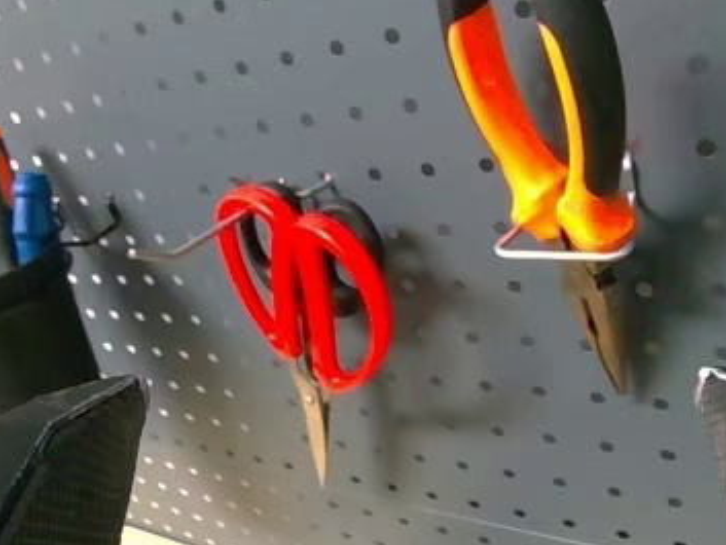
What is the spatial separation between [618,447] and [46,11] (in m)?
0.331

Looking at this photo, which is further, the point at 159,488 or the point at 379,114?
the point at 159,488

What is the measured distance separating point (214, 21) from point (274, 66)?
0.032 metres

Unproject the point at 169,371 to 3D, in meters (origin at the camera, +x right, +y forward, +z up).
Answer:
(-0.123, 0.509, -0.063)

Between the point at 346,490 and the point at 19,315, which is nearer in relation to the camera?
the point at 19,315

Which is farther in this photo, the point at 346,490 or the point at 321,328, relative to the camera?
the point at 346,490

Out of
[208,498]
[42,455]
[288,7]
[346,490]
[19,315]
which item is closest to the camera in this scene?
[42,455]

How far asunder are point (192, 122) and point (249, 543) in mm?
332

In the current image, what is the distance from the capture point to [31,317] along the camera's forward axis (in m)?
0.382

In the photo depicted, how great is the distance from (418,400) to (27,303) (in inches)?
7.61

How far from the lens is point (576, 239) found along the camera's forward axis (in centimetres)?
25.9

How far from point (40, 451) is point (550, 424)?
316 millimetres

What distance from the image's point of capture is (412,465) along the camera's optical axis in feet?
1.438

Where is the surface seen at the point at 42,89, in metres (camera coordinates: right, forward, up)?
(-0.166, 0.425, 0.094)

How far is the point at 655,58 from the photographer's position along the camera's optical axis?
0.256 m

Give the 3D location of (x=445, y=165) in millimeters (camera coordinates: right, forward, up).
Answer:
(31, 315, 40)

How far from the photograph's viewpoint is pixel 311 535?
533mm

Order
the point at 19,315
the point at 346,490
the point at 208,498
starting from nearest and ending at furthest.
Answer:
1. the point at 19,315
2. the point at 346,490
3. the point at 208,498

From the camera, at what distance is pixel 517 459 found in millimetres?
388

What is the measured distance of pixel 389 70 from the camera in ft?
1.009

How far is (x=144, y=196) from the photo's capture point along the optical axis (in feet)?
1.391

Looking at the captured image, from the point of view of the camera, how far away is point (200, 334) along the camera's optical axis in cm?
46.8
